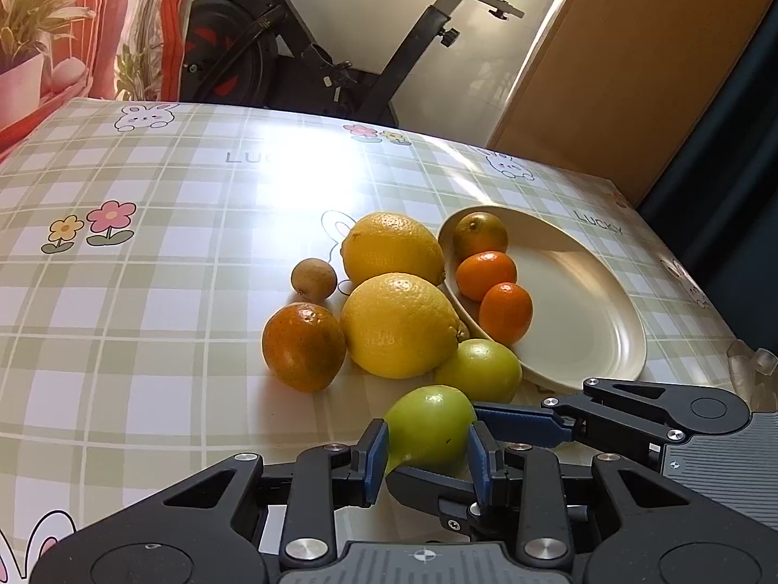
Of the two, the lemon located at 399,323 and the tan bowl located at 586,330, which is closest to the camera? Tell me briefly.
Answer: Looks like the lemon.
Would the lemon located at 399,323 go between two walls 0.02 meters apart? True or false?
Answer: false
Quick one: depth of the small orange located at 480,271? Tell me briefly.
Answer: Maybe 0.270 meters.
